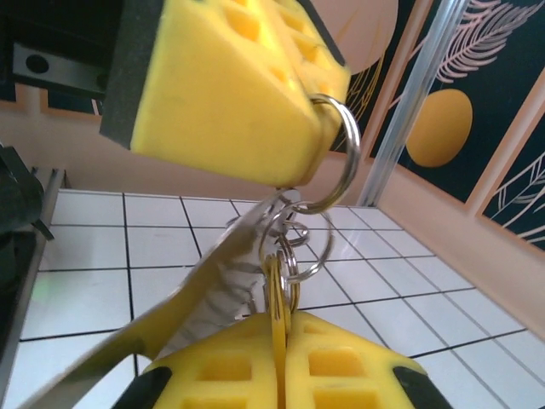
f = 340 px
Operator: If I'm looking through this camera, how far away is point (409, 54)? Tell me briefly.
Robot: Roughly 76.5cm from the viewpoint.
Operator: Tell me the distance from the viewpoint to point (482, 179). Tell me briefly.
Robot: Estimated at 67.5cm.
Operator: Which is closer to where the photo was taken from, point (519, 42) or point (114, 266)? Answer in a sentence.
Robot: Point (114, 266) is the nearer one.
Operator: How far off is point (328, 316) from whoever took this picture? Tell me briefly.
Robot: Looks like 45.3cm.
